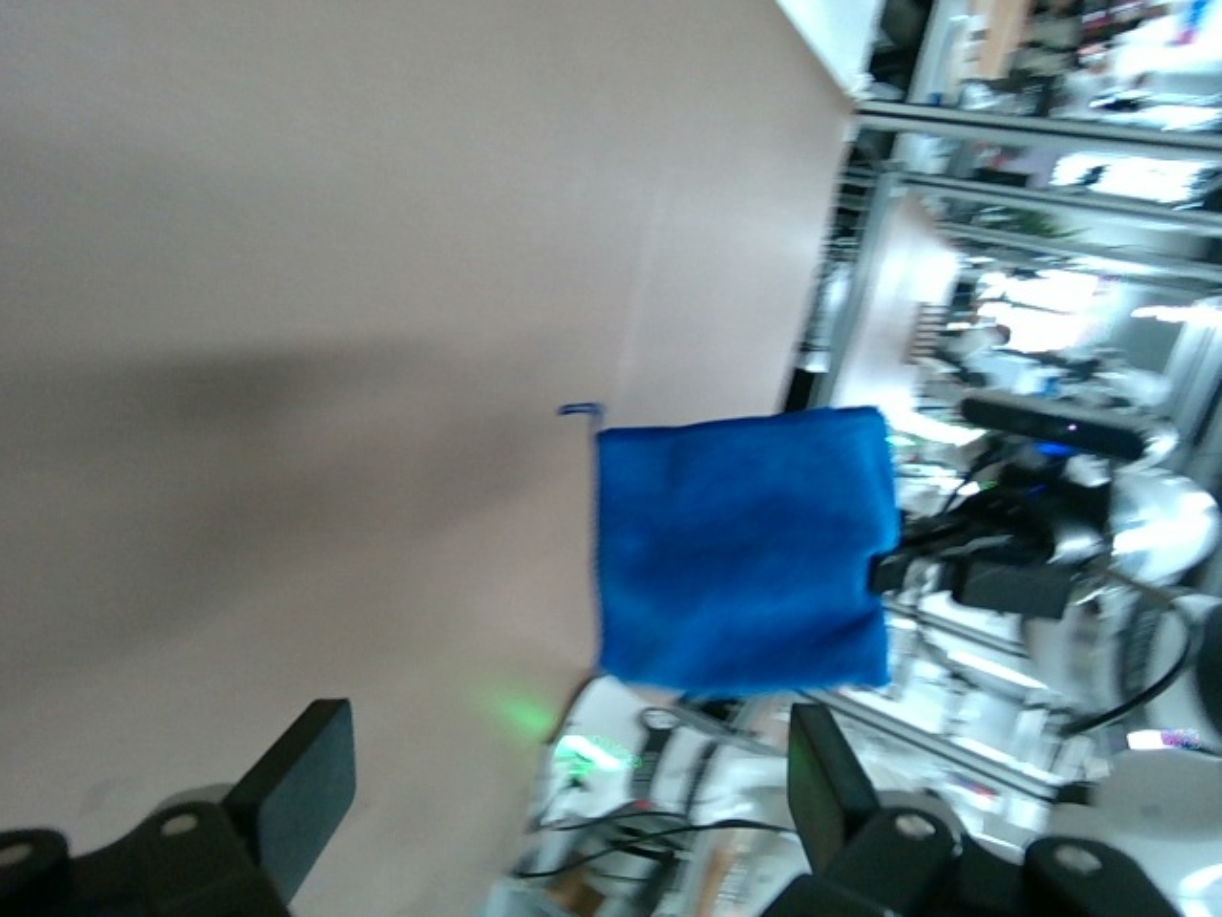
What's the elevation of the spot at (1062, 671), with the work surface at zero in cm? Its height is 48.2cm.
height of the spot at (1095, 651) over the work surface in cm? It's 49.3cm up.
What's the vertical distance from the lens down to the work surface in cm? The camera is at 38.0cm.
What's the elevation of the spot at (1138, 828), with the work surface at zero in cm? Its height is 54.8cm.
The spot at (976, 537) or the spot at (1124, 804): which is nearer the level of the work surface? The spot at (976, 537) is lower.
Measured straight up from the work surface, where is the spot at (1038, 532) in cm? It's 43.0cm up.
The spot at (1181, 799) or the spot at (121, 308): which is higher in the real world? The spot at (1181, 799) is higher.
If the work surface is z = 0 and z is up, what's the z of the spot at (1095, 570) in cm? It's 46.7cm up.
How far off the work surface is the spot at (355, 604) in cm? It's 0.0cm up.
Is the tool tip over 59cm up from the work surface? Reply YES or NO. NO.
